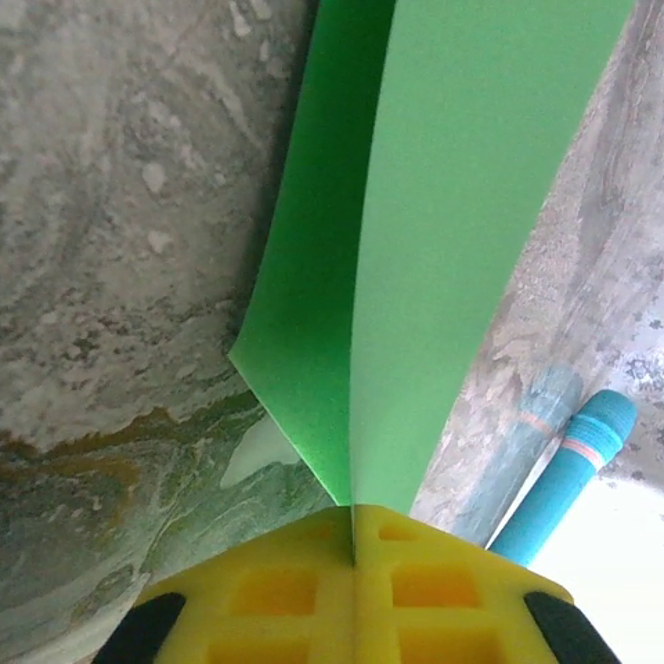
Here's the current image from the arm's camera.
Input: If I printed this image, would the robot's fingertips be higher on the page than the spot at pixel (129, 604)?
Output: yes
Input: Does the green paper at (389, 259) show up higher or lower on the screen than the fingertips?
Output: higher
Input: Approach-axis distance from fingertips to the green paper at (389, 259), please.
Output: 1.9 centimetres
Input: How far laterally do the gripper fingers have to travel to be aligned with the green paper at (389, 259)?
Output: right 0.6 centimetres
